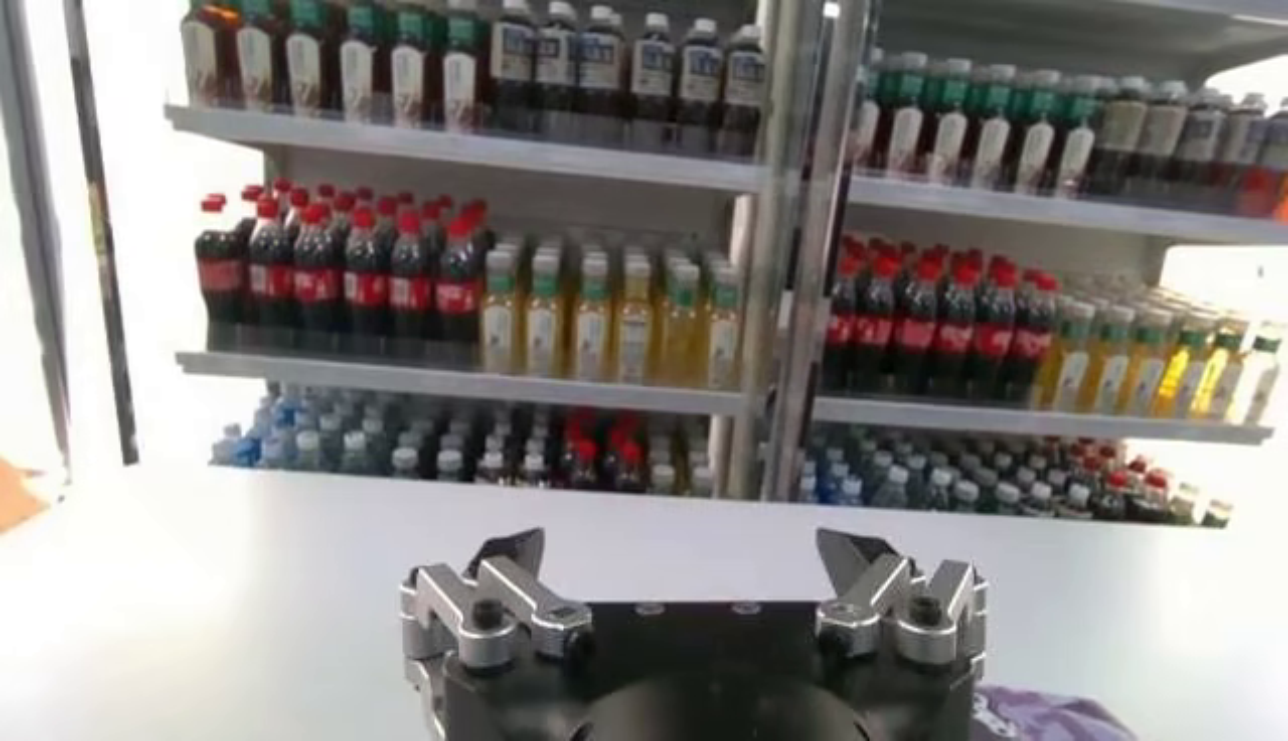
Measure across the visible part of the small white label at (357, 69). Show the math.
Actual span ~ 11.0 cm
Opposite edges: (357, 41), (357, 121)
Apparent span = 121 - 41 = 80 px
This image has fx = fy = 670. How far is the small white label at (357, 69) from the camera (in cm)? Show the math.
Depth = focal length * actual span / apparent span = 670 * 11.0 / 80 = 92.1 cm
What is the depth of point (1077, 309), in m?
1.133
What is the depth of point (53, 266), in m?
1.590
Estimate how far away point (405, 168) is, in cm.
130.8
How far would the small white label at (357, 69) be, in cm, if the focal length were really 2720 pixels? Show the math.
Depth = focal length * actual span / apparent span = 2720 * 11.0 / 80 = 374.0 cm
